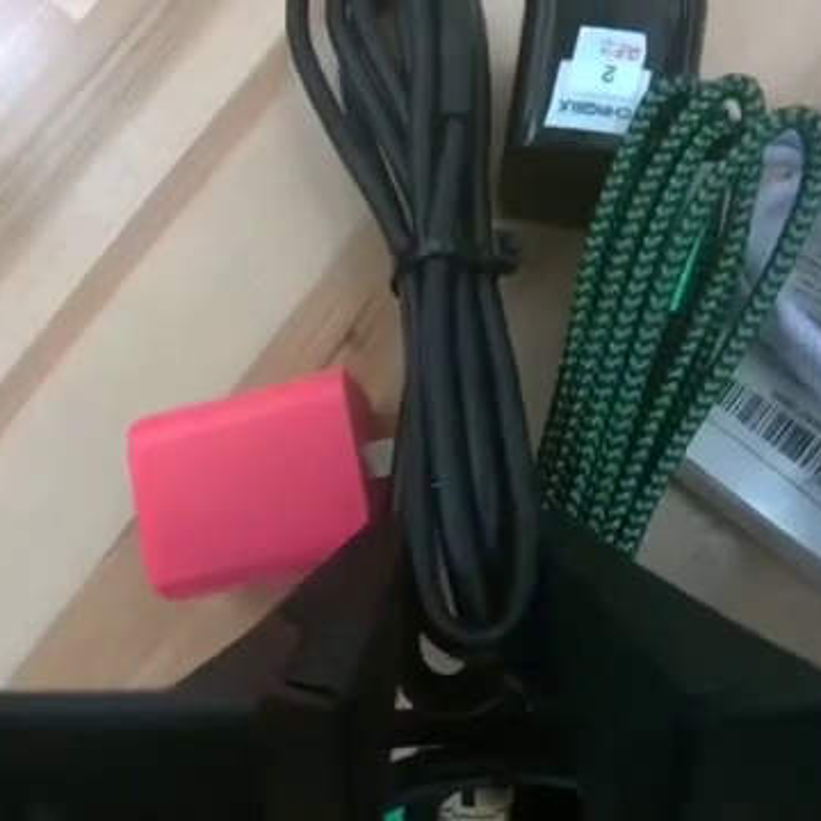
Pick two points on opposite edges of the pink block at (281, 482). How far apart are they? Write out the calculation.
Real size ≈ 3.8 cm
Opposite edges: (138, 520), (365, 460)
Apparent size = √((365 - 138)² + (520 - 460)²) = 235 px
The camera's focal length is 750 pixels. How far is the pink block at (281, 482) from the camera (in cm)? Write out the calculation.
Distance from the camera = focal length × real size / apparent size = 750 × 3.8 / 235 = 12.1 cm
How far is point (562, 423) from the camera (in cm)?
11.8
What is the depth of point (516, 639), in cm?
9.5
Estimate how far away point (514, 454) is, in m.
0.10
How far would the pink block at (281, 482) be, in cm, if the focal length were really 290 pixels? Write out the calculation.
Distance from the camera = focal length × real size / apparent size = 290 × 3.8 / 235 = 4.7 cm
